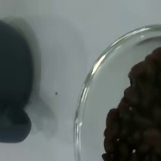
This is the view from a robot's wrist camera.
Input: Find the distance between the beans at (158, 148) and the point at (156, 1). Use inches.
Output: 4.9 inches
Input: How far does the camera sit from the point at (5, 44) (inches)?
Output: 14.3 inches
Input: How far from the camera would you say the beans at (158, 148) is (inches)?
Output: 8.1 inches
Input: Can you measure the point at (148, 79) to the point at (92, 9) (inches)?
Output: 5.5 inches
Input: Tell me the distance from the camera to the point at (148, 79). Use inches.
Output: 8.4 inches
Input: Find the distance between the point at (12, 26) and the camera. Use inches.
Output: 16.0 inches
